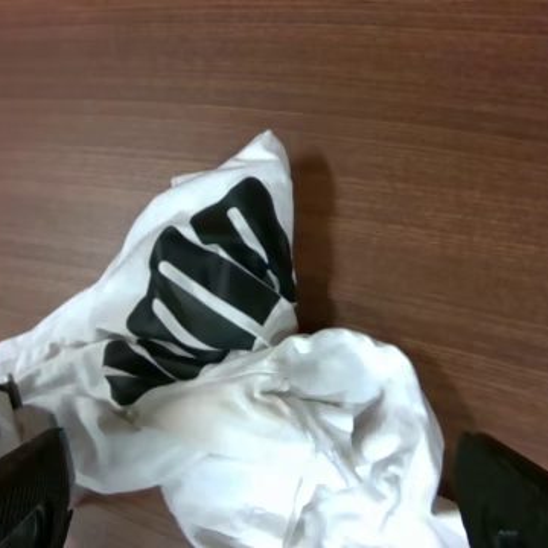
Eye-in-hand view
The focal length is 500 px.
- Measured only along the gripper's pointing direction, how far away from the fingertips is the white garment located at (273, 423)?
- roughly 139 mm
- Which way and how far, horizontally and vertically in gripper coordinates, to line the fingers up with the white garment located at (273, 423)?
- 1 mm left; 116 mm down
